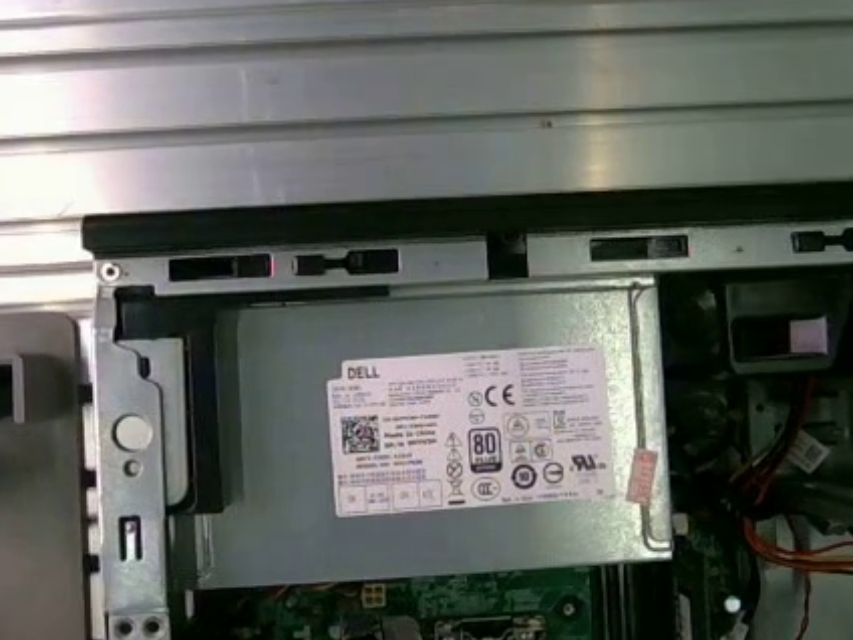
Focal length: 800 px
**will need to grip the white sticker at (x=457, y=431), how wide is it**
~4.2 centimetres

